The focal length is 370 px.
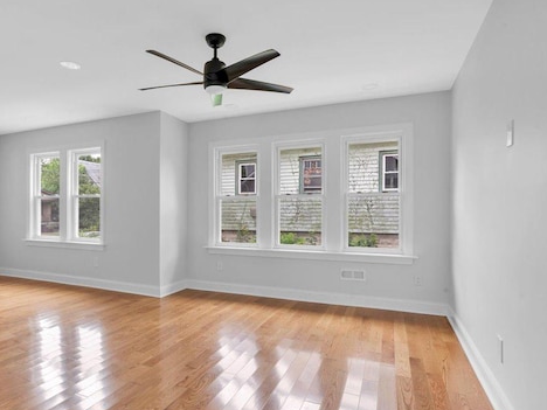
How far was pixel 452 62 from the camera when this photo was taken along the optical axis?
146 inches

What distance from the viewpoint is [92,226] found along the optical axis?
570 centimetres

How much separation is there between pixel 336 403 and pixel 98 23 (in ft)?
10.2

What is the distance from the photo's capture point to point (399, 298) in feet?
15.2

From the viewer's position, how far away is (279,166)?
17.4 ft

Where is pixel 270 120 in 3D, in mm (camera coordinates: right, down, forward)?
(-62, -1182, 5285)

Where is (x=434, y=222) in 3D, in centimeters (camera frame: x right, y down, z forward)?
(187, 21, 459)

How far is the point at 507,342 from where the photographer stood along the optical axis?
2267mm

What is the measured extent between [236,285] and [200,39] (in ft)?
11.3

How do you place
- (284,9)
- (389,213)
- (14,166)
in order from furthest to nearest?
(14,166) → (389,213) → (284,9)

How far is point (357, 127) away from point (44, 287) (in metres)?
5.13

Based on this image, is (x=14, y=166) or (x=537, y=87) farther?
(x=14, y=166)

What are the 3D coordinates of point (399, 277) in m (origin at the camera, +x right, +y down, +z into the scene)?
(1.50, 0.88, 4.64)

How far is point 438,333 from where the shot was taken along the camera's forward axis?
3.80 meters

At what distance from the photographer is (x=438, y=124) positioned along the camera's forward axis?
458cm

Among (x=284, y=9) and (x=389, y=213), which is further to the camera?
(x=389, y=213)

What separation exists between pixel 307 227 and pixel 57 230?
426 centimetres

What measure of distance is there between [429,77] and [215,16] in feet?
8.17

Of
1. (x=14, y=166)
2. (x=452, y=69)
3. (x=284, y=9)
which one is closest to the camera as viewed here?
(x=284, y=9)

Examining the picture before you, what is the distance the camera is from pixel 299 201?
17.1ft

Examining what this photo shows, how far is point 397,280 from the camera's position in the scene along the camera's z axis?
4.65 metres

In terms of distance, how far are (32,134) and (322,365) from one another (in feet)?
20.0
